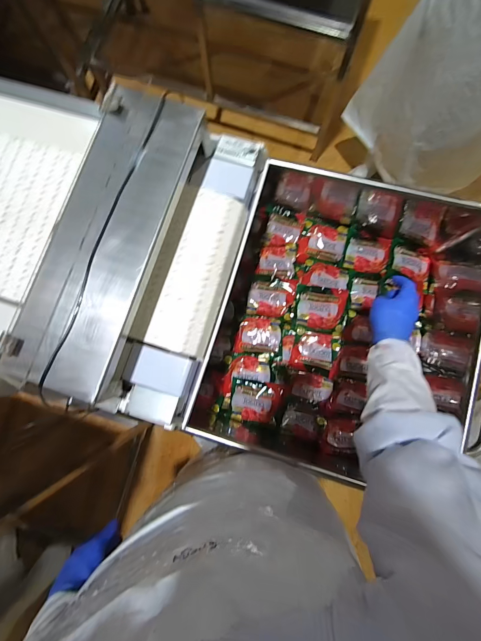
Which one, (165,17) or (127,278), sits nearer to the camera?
(127,278)

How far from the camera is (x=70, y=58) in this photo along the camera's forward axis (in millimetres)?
1264

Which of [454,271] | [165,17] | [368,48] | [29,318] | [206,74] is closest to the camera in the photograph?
[29,318]

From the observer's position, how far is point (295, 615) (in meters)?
0.179

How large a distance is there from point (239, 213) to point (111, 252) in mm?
241

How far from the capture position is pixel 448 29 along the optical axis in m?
0.685

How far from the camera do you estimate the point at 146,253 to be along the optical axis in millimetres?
455

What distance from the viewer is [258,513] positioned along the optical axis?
1.046 ft

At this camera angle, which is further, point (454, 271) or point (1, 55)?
point (1, 55)

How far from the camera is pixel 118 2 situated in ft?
4.754

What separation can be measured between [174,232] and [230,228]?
0.336 ft

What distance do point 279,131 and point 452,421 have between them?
1.444 meters

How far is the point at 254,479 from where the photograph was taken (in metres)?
0.445

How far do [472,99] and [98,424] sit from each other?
1603mm

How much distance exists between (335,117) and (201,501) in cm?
162.2

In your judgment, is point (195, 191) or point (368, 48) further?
point (368, 48)

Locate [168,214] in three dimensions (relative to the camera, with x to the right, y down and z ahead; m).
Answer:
(-0.112, -0.166, 0.472)

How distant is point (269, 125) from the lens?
1405mm

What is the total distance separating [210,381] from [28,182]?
623mm

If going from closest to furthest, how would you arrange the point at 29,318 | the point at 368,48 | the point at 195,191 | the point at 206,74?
the point at 29,318 < the point at 195,191 < the point at 206,74 < the point at 368,48

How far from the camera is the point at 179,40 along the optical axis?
152.3cm

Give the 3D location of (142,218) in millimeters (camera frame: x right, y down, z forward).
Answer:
(-148, -155, 459)

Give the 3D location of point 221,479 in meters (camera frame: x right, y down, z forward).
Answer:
(-0.028, 0.233, 0.442)
